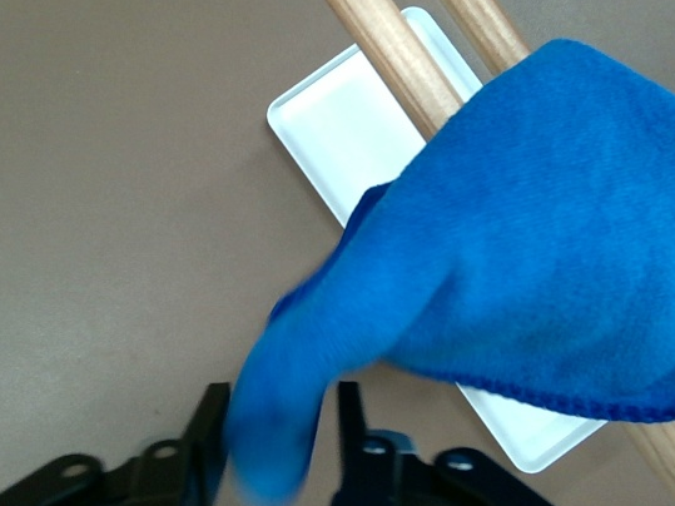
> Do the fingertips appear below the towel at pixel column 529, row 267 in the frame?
yes
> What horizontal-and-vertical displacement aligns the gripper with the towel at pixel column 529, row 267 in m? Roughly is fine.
right by 0.06; up by 0.06
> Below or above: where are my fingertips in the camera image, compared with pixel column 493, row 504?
above
